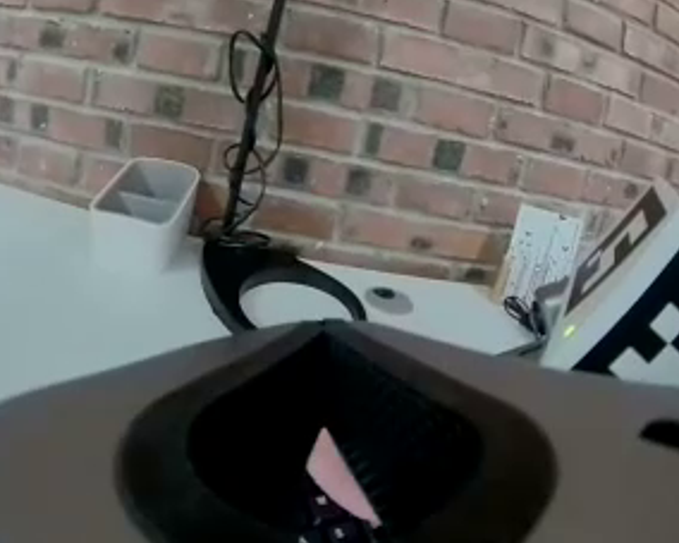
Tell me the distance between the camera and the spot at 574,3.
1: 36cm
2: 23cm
1
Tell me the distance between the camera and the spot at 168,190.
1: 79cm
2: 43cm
2
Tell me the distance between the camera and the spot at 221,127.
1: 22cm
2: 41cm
2
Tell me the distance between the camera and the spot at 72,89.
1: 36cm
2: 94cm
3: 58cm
1
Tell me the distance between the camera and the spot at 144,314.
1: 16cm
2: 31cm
2
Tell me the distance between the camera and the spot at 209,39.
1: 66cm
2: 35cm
2
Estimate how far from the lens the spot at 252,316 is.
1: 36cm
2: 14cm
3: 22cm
1
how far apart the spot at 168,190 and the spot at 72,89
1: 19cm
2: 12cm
1
